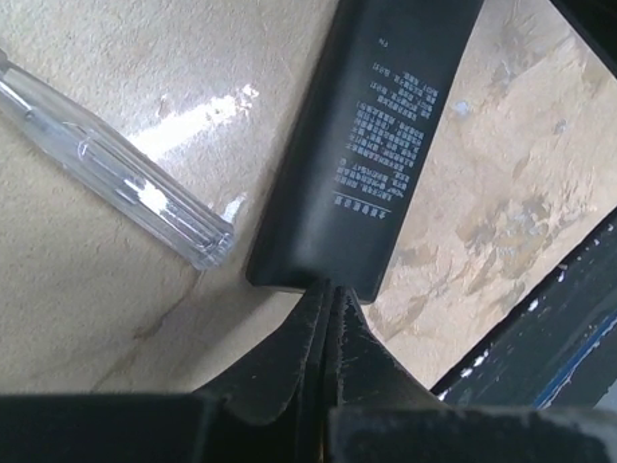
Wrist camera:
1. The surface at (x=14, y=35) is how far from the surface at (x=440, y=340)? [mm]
I'd say 181 mm.
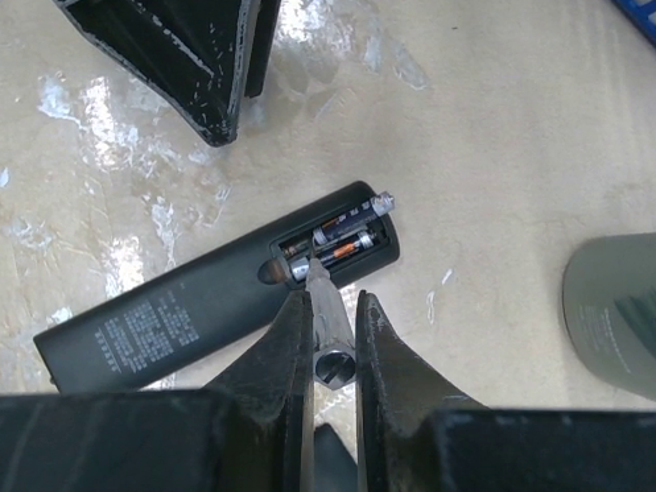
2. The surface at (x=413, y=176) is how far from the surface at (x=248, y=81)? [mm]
I'd say 102 mm.
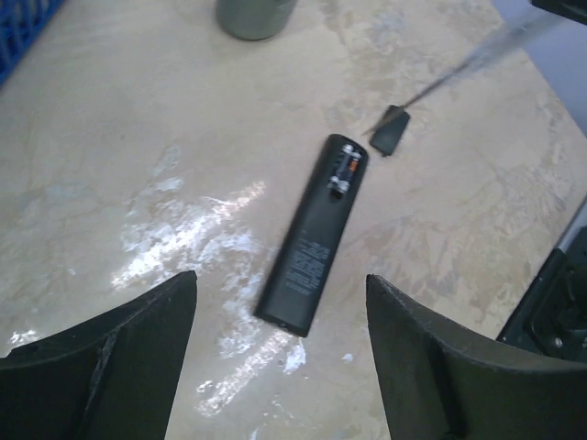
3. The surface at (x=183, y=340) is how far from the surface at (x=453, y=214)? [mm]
I'd say 337 mm.
